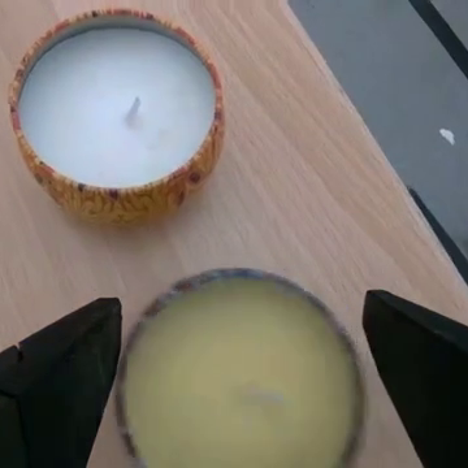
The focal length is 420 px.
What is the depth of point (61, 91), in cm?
11.7
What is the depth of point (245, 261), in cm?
14.7
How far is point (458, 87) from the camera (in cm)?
141.2
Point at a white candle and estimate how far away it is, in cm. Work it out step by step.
Position in the image: (117, 92)
Opposite edges: (20, 107), (213, 107)
Span in pixels = 213 - 20 = 193 px
Actual span ~ 5.4 cm
Distance = focal length * actual span / span in pixels = 420 * 5.4 / 193 = 11.8 cm
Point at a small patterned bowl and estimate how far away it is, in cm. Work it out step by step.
Position in the image: (126, 206)
Opposite edges: (13, 129), (222, 103)
Span in pixels = sqrt((222 - 13)**2 + (129 - 103)**2) = 211 px
Actual span ~ 5.7 cm
Distance = focal length * actual span / span in pixels = 420 * 5.7 / 211 = 11.3 cm
